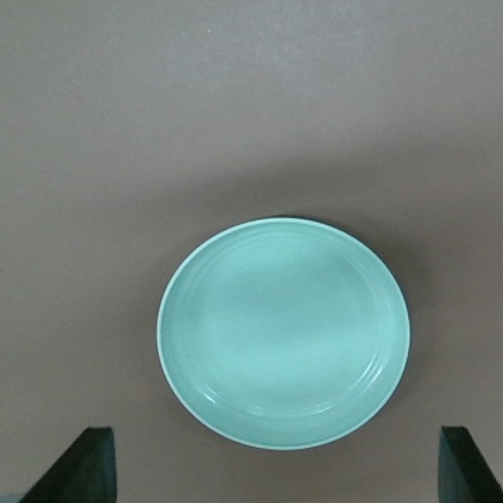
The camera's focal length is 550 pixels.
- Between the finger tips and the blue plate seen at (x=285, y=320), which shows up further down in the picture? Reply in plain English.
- In the picture, the finger tips appear further down.
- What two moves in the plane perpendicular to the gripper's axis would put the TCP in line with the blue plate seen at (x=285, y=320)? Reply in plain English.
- To center the blue plate seen at (x=285, y=320) on the tool axis, the gripper moves 1.3 centimetres left and 3.6 centimetres down.
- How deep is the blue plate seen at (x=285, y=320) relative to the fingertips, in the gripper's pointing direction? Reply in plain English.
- The remaining forward travel before the fingers are even with the blue plate is 28.2 centimetres.
